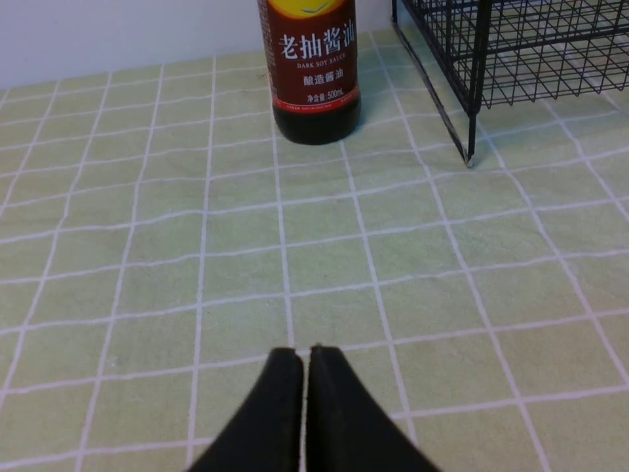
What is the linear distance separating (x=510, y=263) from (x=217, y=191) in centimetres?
18.6

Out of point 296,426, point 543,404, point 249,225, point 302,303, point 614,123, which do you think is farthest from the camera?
point 614,123

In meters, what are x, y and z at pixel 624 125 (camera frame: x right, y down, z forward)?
(0.205, -0.073, 0.404)

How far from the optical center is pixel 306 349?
0.29 m

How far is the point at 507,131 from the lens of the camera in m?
0.41

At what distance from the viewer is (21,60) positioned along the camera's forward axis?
51.4 cm

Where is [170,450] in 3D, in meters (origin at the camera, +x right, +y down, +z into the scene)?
(-0.062, 0.092, 0.252)

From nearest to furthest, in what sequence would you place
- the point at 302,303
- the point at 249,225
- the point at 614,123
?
the point at 302,303 → the point at 249,225 → the point at 614,123

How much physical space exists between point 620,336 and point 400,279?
0.10m

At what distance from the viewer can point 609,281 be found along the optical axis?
1.000ft

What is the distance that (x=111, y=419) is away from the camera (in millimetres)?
265

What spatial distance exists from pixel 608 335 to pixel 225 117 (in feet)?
1.00

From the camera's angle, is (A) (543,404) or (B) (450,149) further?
(B) (450,149)

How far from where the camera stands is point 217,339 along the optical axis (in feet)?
0.97

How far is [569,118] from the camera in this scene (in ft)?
1.36

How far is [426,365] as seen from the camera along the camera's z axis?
275 mm

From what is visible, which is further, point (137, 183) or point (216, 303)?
point (137, 183)

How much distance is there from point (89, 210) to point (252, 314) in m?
0.15

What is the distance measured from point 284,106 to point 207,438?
0.23 meters

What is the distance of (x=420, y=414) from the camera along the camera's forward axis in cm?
25.7

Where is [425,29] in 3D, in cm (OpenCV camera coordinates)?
(8.0, -15.0, 43.6)

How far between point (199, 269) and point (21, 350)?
100 mm

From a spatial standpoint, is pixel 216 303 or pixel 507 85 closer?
pixel 216 303
